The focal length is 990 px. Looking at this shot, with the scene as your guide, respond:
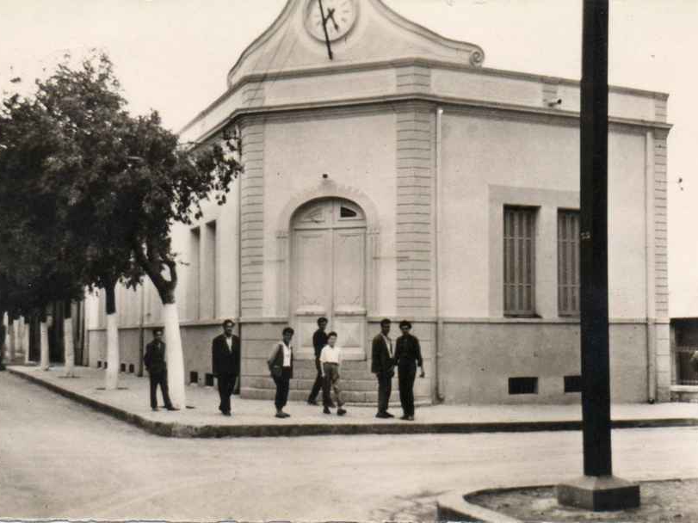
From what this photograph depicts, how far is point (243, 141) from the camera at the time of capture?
66.9 feet

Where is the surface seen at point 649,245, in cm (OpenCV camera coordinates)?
(645, -34, 2124)

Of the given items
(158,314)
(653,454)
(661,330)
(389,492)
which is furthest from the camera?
(158,314)

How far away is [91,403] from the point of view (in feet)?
65.9

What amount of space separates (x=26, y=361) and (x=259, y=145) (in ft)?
98.8

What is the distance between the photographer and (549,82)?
20167mm

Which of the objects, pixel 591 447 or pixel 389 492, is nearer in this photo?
pixel 591 447

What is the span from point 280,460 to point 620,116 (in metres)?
12.7

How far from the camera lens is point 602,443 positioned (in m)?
7.65

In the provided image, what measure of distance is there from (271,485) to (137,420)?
6.96 m

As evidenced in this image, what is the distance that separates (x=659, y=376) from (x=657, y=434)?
19.8 ft

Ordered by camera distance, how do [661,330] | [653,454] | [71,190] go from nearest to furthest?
1. [653,454]
2. [71,190]
3. [661,330]

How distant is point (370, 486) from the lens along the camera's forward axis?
31.3 feet

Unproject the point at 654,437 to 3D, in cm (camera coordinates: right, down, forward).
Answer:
(461, 265, 1491)

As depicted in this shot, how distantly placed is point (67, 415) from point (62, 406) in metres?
2.32

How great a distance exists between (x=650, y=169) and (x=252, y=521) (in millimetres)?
15850

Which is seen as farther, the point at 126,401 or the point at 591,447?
the point at 126,401

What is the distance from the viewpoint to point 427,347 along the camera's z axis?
19055 mm

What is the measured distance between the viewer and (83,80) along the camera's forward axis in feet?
66.3

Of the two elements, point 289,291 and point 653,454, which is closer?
point 653,454

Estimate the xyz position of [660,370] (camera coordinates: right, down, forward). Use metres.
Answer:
(6.66, 2.33, 21.14)

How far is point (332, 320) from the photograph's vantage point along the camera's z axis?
1960cm

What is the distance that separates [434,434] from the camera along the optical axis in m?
15.1
